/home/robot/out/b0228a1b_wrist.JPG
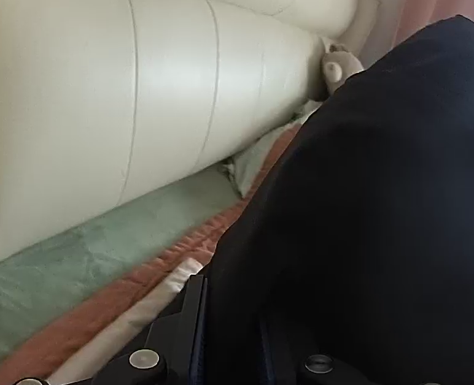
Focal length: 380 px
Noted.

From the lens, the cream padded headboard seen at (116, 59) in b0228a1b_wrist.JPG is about forty-three centimetres away.
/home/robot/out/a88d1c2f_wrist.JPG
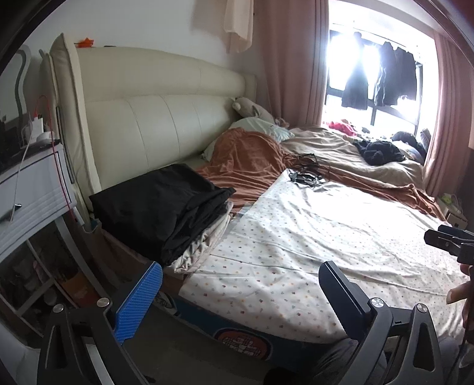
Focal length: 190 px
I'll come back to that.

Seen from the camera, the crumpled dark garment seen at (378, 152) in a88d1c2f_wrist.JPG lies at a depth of one hundred eleven centimetres.
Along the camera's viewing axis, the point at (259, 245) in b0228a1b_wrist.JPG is ten centimetres out.
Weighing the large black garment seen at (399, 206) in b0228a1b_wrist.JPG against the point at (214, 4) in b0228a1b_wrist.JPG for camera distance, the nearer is the large black garment seen at (399, 206) in b0228a1b_wrist.JPG.
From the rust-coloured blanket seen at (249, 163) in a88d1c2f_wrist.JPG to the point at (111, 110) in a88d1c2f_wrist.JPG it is seventy-one centimetres.
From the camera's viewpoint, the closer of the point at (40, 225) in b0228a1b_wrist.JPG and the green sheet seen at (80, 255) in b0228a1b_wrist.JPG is the point at (40, 225) in b0228a1b_wrist.JPG.
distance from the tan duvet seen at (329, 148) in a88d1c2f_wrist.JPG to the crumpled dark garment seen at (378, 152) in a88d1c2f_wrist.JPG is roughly forty-one centimetres
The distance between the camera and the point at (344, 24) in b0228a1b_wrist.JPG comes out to one hundred thirty-four centimetres.
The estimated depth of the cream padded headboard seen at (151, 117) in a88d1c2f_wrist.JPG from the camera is seventy-two centimetres.
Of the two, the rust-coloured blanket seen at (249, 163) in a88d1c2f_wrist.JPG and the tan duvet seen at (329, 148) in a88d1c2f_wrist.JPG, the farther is the tan duvet.
